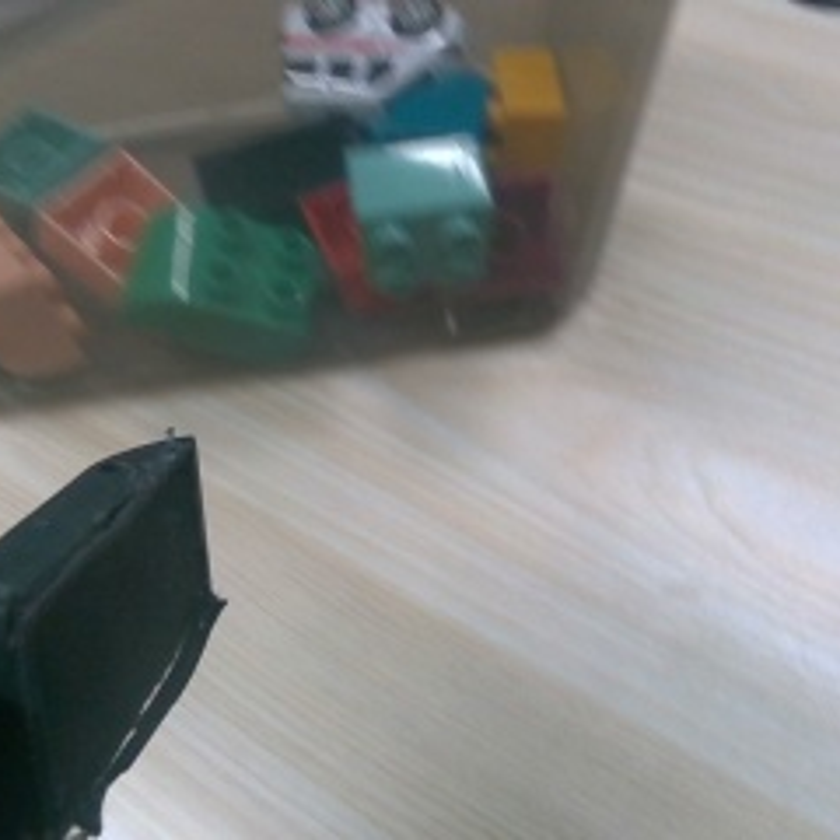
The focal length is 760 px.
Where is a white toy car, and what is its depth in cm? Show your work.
Pixel: (358, 43)
Edge pixels: (285, 56), (460, 56)
Apparent size = 460 - 285 = 175 px
Actual size ≈ 5.6 cm
Distance from the camera = focal length * actual size / apparent size = 760 * 5.6 / 175 = 24.3 cm
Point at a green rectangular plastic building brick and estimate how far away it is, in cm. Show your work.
Pixel: (194, 299)
Edge pixels: (139, 257), (313, 310)
Apparent size = sqrt((313 - 139)^2 + (310 - 257)^2) = 182 px
Actual size ≈ 4.5 cm
Distance from the camera = focal length * actual size / apparent size = 760 * 4.5 / 182 = 18.8 cm
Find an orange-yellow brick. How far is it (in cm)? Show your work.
Pixel: (530, 113)
Edge pixels: (491, 108), (565, 108)
Apparent size = 565 - 491 = 74 px
Actual size ≈ 2.2 cm
Distance from the camera = focal length * actual size / apparent size = 760 * 2.2 / 74 = 22.6 cm
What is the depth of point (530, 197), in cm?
18.0
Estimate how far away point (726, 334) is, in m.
0.224
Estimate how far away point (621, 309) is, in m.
0.230
